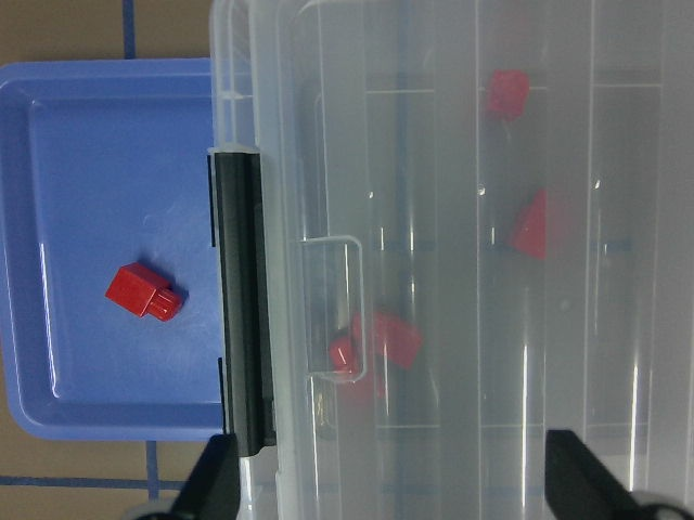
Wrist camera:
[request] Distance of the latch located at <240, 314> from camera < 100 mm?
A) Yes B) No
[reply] B) No
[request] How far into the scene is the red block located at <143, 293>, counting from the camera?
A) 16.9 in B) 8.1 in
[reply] A) 16.9 in
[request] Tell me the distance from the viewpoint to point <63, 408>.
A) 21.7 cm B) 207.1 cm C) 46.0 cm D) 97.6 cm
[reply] C) 46.0 cm
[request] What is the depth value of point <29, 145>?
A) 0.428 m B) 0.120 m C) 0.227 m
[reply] A) 0.428 m
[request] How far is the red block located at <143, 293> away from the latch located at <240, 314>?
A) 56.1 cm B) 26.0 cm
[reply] B) 26.0 cm
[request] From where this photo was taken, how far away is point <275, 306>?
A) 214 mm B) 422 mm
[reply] A) 214 mm
